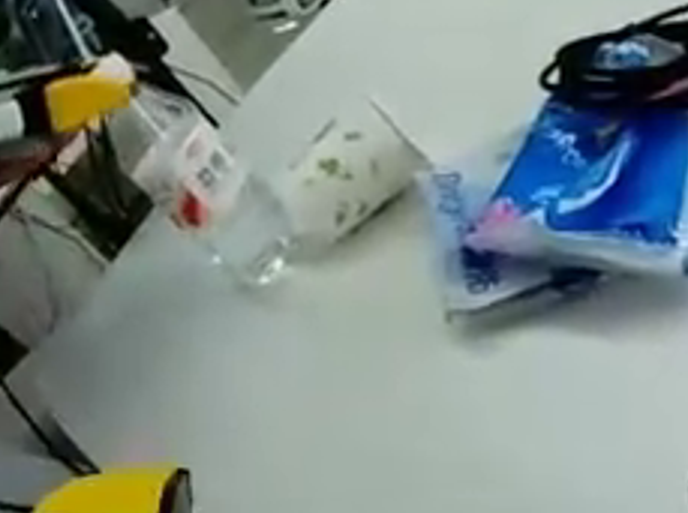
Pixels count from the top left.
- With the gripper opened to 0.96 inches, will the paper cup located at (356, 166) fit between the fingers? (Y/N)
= N.
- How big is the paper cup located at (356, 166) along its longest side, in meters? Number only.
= 0.082
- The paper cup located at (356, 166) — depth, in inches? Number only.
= 14.2
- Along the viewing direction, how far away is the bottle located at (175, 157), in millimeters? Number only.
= 362
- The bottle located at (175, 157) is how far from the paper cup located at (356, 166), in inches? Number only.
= 4.4
